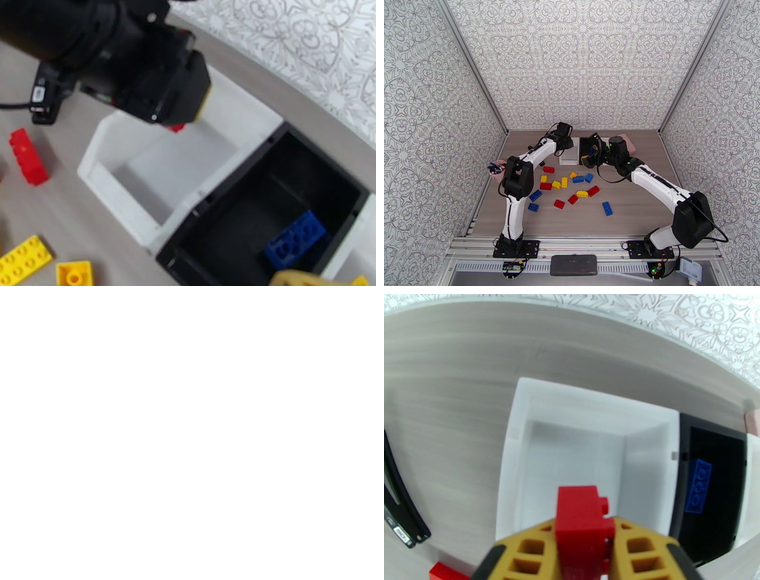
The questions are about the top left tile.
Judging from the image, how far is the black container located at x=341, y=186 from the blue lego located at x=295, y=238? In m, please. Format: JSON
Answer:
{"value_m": 0.070}
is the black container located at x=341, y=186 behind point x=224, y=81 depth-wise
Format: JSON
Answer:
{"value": false}
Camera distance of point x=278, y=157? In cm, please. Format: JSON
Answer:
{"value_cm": 35.3}
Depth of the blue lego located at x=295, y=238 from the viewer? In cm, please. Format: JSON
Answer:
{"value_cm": 32.1}
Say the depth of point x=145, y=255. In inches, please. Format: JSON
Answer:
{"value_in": 12.6}
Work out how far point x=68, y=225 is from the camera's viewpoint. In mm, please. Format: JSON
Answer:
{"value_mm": 329}
